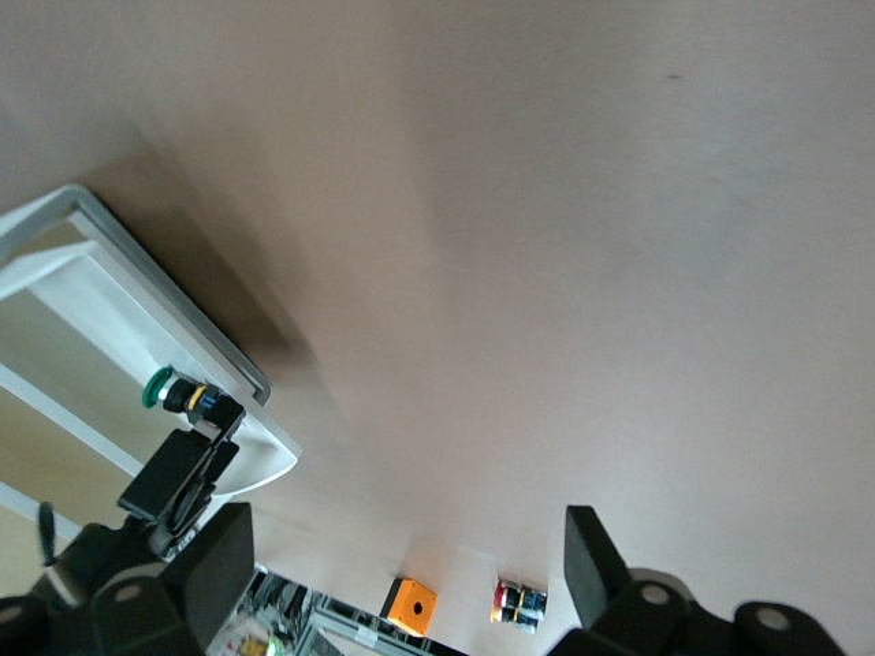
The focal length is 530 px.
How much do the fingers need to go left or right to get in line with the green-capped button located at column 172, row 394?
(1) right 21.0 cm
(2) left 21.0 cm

2

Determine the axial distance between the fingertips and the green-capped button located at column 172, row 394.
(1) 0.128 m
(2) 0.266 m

2

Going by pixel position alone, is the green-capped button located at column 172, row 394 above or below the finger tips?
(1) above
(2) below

1

